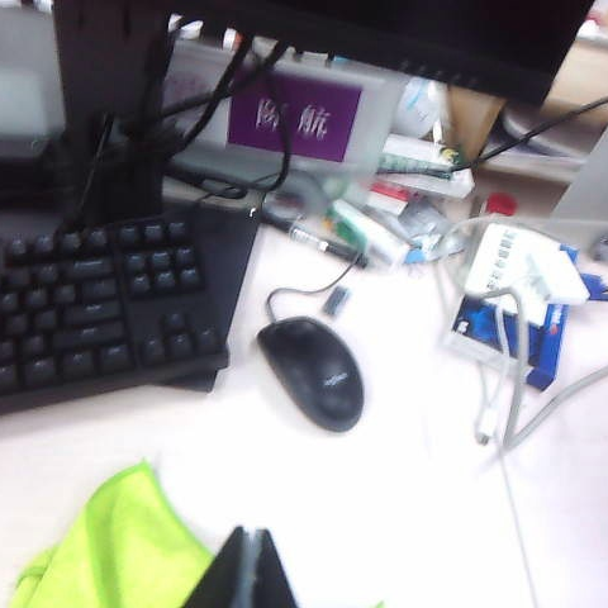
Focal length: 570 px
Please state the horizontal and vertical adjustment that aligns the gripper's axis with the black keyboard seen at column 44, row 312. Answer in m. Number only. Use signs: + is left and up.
(+0.181, -0.125)
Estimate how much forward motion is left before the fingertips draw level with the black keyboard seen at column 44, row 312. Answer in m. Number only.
0.293
